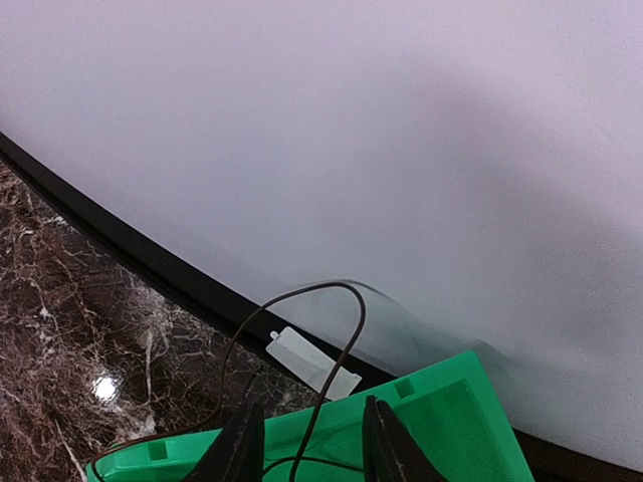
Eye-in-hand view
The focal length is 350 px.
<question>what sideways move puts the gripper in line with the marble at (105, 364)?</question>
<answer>Left by 0.129m</answer>
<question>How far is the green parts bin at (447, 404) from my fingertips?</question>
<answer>0.070m</answer>
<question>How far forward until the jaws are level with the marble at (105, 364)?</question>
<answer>0.066m</answer>
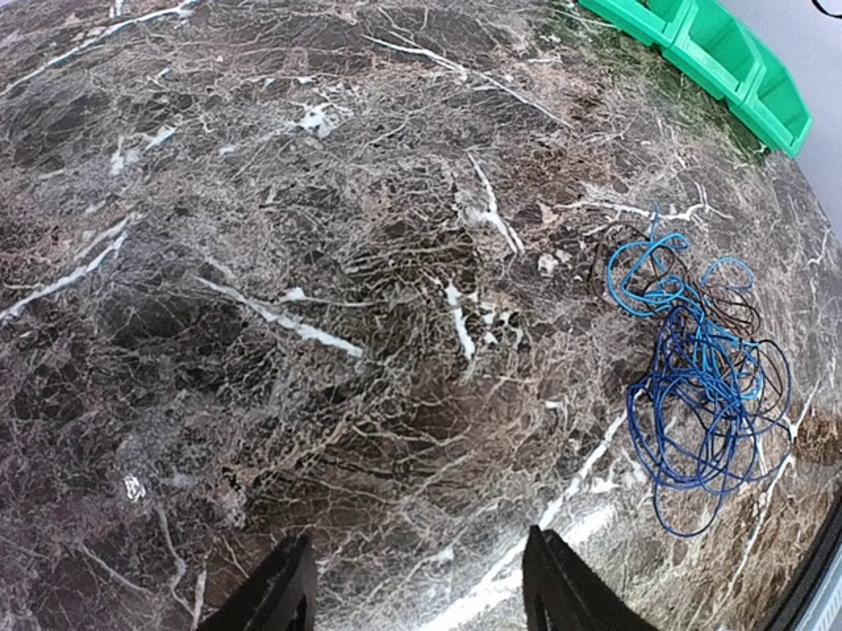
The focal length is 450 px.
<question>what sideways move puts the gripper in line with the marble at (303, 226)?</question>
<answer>Left by 0.057m</answer>
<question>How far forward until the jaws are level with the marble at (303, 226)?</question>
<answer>0.155m</answer>
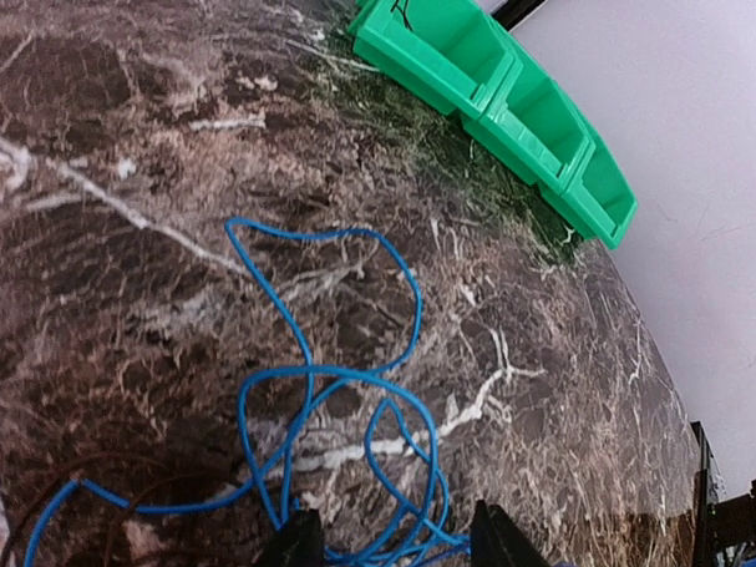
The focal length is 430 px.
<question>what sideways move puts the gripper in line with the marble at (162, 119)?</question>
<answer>Left by 0.098m</answer>
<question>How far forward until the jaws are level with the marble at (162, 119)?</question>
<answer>0.106m</answer>
